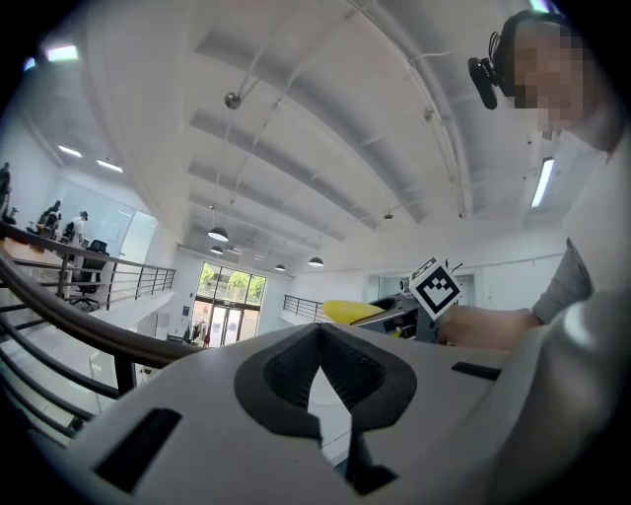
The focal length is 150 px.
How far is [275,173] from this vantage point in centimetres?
319.5

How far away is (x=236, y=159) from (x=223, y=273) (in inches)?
199.55

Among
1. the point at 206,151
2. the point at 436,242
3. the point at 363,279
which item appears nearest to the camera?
the point at 206,151

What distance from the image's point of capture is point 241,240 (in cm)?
595.4

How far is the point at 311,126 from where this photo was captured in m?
2.058

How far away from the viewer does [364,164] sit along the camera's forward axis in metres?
2.351

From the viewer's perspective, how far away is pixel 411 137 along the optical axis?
179.9 cm

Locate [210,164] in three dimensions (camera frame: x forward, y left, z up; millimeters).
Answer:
(2883, 2612, 2134)

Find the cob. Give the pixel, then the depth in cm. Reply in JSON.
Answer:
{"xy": [352, 312], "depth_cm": 25.6}

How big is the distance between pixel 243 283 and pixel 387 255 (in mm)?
6197

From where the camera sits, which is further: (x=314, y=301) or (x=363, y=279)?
(x=314, y=301)

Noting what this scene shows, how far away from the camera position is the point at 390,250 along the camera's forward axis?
437.1cm

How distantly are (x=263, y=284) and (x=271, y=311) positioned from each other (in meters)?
1.339

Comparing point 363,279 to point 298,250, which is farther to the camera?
point 298,250

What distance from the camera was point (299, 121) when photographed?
1996 millimetres

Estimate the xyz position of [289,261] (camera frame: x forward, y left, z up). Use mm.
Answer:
(7051, 1334, -516)

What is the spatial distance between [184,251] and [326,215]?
19.531 feet

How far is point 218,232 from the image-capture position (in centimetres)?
312.0
